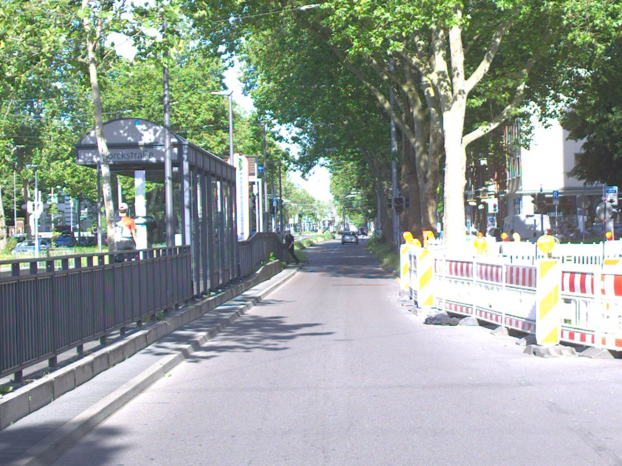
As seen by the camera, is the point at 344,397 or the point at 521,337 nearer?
the point at 344,397

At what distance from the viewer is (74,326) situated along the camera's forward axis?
14254mm

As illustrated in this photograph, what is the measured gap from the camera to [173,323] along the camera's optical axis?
67.4 feet

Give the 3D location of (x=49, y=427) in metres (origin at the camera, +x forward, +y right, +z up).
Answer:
(11.24, -1.86, -1.38)

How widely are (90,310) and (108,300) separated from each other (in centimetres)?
89

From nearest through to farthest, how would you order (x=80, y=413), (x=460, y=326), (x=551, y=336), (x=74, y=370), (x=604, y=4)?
(x=80, y=413)
(x=74, y=370)
(x=551, y=336)
(x=460, y=326)
(x=604, y=4)

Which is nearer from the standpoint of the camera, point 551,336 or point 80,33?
point 551,336

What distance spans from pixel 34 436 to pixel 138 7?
11260 millimetres

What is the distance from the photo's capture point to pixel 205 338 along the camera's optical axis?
66.0 feet

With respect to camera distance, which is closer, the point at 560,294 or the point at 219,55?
the point at 560,294

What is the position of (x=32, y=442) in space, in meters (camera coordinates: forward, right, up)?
(10.46, -1.85, -1.38)

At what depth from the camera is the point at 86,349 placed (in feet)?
51.0

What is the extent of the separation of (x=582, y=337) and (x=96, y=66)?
826 centimetres

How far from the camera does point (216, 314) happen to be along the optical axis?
25.7 metres

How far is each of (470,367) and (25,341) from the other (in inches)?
246

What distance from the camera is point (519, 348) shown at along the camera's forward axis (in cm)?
1988

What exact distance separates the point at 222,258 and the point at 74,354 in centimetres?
1423

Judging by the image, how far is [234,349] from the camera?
19.7m

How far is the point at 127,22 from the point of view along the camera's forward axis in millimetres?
21097

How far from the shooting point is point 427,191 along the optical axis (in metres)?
68.8

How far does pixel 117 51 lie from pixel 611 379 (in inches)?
401

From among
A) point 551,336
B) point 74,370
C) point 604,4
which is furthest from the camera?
point 604,4

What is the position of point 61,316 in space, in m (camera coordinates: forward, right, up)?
(13.63, -2.15, -0.71)
